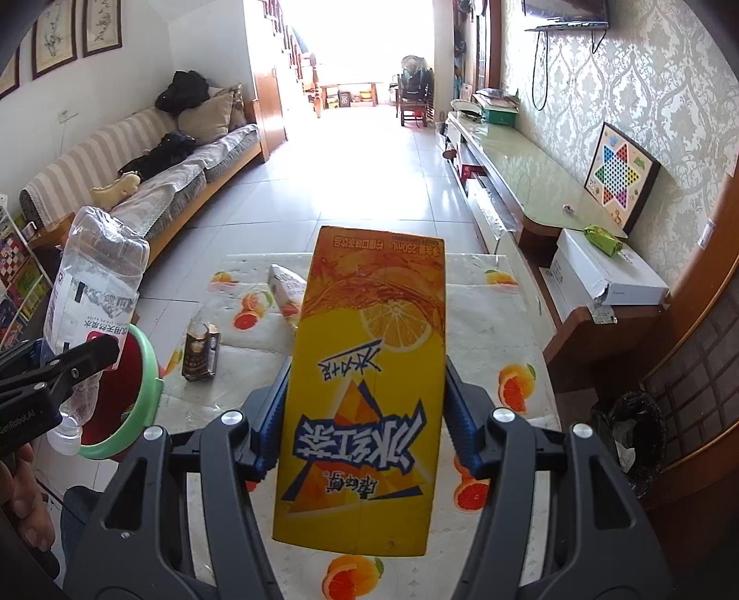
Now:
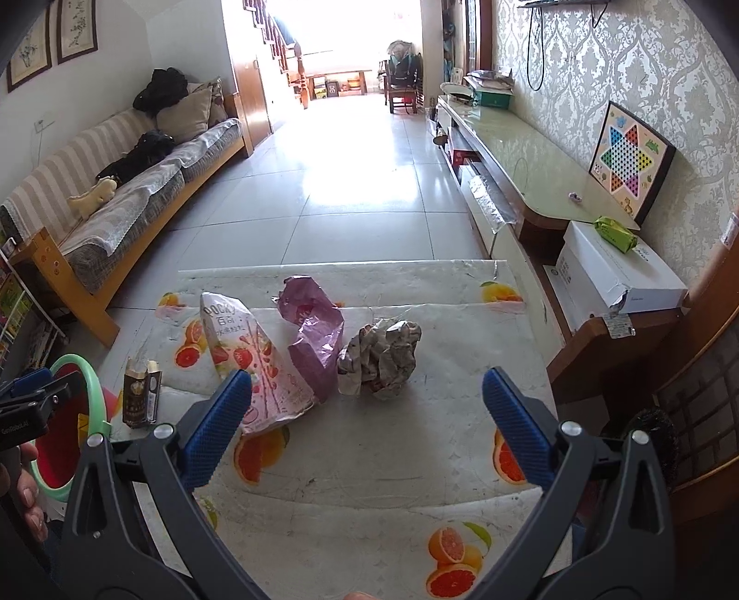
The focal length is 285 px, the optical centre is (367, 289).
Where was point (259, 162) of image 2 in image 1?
[275, 168]
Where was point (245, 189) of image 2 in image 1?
[263, 193]
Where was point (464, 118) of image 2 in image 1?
[472, 134]
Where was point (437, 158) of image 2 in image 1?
[445, 171]
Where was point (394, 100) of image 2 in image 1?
[404, 113]
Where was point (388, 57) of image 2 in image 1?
[401, 70]
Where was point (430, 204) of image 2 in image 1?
[439, 214]
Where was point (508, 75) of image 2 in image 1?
[515, 94]
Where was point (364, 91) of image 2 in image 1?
[375, 103]
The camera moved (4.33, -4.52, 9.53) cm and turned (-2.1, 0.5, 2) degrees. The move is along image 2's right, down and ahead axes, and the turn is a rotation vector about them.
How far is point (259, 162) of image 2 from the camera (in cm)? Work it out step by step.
Same point in image 1: (275, 168)
Lens distortion: too large to triangulate
Depth by eye ≈ 192.2 cm
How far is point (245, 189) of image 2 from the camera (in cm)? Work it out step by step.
Same point in image 1: (263, 193)
Lens distortion: too large to triangulate
Depth by eye ≈ 158.9 cm
